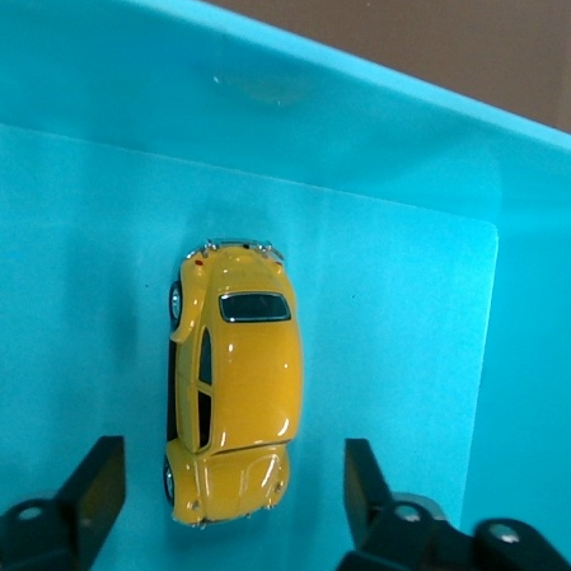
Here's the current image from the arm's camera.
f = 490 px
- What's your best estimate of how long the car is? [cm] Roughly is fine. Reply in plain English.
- My estimate is 10 centimeters.
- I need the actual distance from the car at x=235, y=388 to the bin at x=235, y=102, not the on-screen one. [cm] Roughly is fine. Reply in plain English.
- Somewhere around 9 centimeters.
